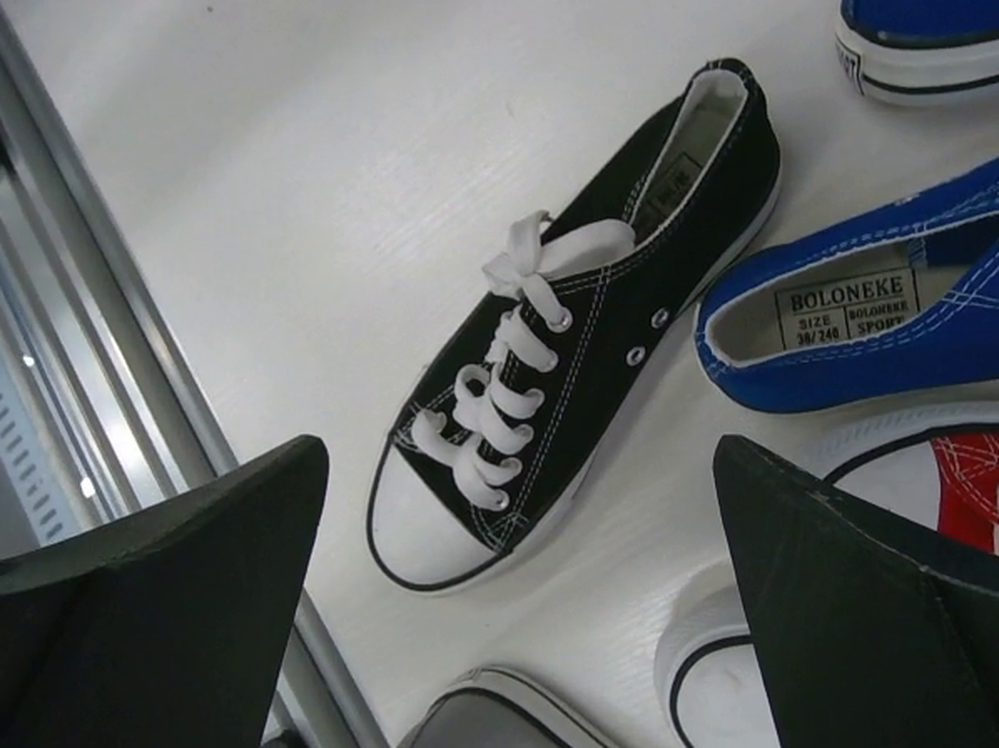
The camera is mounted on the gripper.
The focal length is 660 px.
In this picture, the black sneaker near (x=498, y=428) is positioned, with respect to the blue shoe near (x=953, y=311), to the left.
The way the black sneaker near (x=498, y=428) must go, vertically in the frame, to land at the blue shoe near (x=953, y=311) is up.
